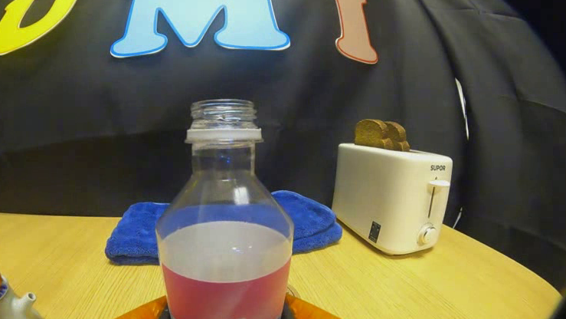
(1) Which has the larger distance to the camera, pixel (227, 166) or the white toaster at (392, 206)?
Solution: white toaster at (392, 206)
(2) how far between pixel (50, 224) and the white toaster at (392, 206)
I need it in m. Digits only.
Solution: 0.589
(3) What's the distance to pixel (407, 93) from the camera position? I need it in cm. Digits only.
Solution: 59.2
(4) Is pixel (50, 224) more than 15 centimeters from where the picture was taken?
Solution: yep
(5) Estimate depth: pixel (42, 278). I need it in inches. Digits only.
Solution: 5.7
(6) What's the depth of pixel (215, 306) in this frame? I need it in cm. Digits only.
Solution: 7.8
